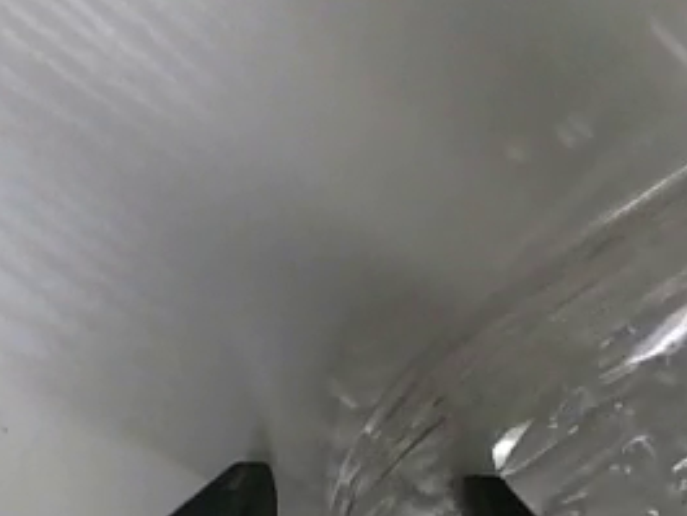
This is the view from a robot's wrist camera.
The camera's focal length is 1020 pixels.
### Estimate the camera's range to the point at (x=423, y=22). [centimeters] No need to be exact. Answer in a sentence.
The estimated depth of the point at (x=423, y=22) from the camera is 13 cm.

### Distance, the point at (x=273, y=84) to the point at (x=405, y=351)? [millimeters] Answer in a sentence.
The distance of the point at (x=273, y=84) from the point at (x=405, y=351) is about 40 mm.

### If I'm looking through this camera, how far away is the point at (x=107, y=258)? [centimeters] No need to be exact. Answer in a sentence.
Along the camera's viewing axis, the point at (x=107, y=258) is 14 cm out.

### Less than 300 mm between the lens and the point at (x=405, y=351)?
yep

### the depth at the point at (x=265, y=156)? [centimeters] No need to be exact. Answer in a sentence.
The depth of the point at (x=265, y=156) is 13 cm.

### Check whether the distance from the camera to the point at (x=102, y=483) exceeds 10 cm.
yep

